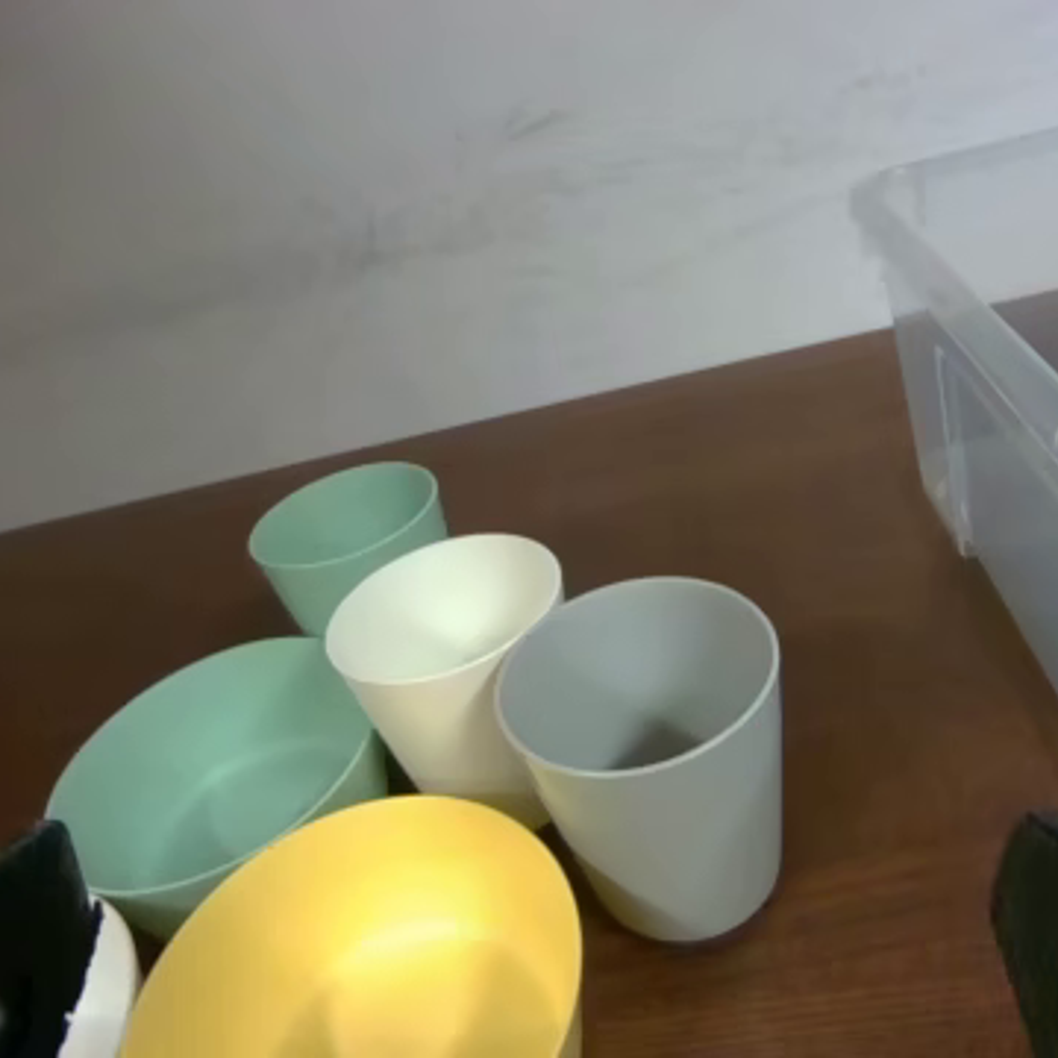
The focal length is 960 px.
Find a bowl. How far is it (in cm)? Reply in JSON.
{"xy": [383, 941], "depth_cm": 29.1}
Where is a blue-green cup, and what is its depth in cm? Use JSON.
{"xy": [362, 515], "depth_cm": 41.0}
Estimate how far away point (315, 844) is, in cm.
28.1
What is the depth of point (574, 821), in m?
0.24
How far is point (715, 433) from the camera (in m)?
0.53
